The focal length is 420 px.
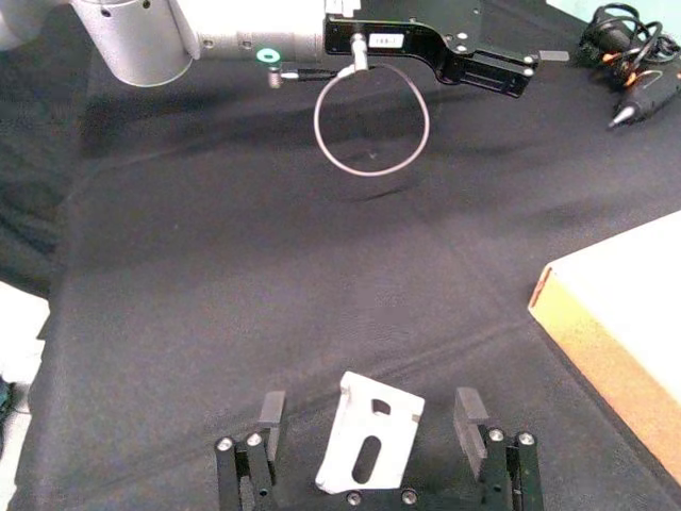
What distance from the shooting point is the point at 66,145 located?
2.575 feet

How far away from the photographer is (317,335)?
0.787 feet

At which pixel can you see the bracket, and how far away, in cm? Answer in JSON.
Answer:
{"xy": [367, 448], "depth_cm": 19.4}

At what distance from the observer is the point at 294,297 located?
25.8 cm

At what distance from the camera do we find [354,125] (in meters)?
0.379

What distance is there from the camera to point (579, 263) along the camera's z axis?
21.8 cm

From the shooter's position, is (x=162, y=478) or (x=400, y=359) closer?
(x=162, y=478)

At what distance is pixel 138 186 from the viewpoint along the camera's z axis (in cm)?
33.6

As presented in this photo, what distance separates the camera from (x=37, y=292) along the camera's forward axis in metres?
1.097

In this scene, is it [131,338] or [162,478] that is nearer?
[162,478]

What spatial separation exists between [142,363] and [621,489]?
0.796 feet

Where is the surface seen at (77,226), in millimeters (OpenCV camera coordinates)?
(-195, -22, 309)

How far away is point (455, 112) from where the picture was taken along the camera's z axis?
0.389 meters

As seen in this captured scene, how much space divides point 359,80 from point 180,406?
0.352m

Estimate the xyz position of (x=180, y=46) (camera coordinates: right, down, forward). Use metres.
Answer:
(-0.099, -0.130, 0.258)

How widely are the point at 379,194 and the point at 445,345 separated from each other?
132mm

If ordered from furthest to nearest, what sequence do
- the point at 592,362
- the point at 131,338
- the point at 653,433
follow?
the point at 131,338
the point at 592,362
the point at 653,433

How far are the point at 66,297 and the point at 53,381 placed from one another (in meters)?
0.059
